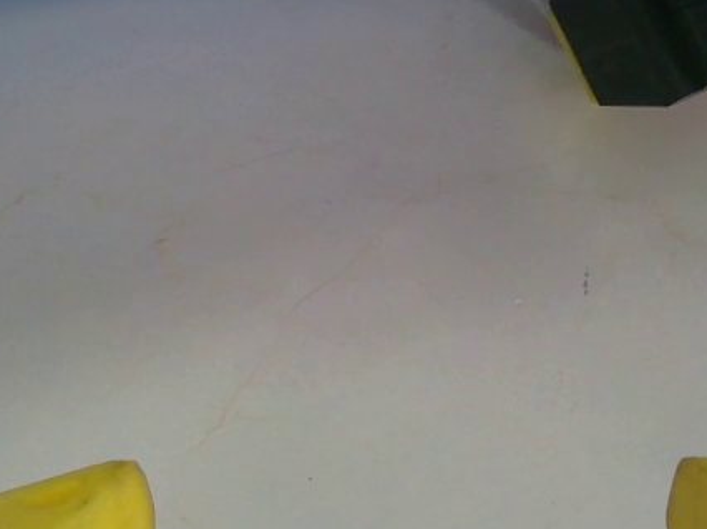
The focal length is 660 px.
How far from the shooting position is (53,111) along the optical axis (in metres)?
0.21

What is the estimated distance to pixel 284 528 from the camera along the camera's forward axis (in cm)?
18.2

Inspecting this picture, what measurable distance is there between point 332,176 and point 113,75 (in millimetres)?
77

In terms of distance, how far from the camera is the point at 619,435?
19.7cm

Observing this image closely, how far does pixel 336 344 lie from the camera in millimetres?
196

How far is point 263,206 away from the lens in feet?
0.67

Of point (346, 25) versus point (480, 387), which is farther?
point (346, 25)

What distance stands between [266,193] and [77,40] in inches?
3.11

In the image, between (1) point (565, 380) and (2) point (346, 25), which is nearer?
(1) point (565, 380)

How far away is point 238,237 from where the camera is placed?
0.20 meters

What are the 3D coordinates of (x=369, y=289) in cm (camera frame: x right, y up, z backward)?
(0.5, -0.8, -20.1)

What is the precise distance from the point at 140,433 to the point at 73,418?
0.02 metres

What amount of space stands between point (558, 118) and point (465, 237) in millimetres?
57

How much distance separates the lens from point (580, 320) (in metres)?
0.20

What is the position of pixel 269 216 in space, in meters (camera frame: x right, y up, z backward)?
(-0.026, 0.015, -0.204)

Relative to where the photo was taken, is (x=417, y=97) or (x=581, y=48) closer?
(x=581, y=48)

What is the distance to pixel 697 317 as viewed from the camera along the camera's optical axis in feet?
0.69

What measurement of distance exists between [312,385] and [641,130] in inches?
5.73

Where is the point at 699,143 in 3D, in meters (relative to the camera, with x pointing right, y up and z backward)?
(0.125, 0.044, -0.227)

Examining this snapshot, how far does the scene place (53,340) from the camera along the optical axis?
0.19 metres

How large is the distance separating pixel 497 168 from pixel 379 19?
0.220 feet
